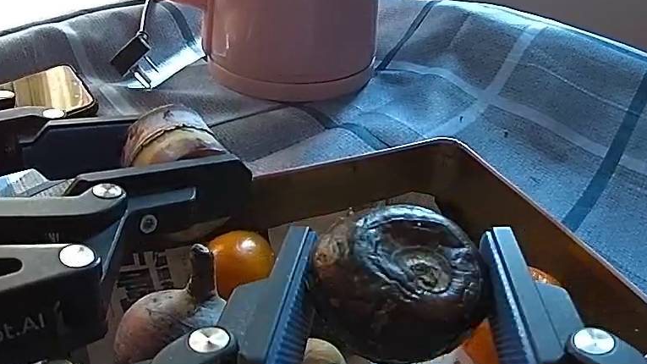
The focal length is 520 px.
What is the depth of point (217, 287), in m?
0.183
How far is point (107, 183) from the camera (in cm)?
11.0
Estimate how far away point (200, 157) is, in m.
0.139
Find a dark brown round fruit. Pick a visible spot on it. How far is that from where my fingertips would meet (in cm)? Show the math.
Where the fingertips would meet: pixel (400, 249), depth ≈ 12.9 cm
Dark brown round fruit: pixel (397, 278), depth ≈ 10.0 cm
Forward = object depth - fingertip depth = 10.0 - 12.9 = -2.9 cm
Right of the fingertips ≈ -0.1 cm
Down from the fingertips ≈ -0.2 cm
Distance = sqrt(forward^2 + right^2 + down^2) = sqrt((-2.9)^2 + (-0.1)^2 + (-0.2)^2) = 2.9 cm
